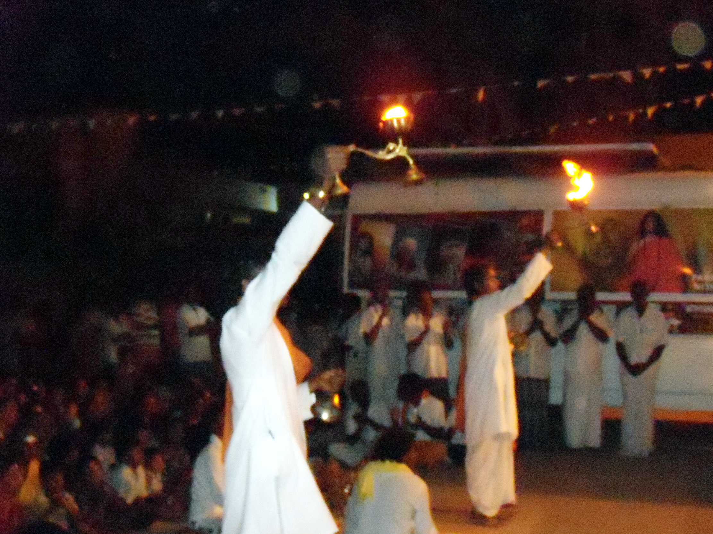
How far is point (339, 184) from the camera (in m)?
3.21
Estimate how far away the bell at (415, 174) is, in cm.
325.0
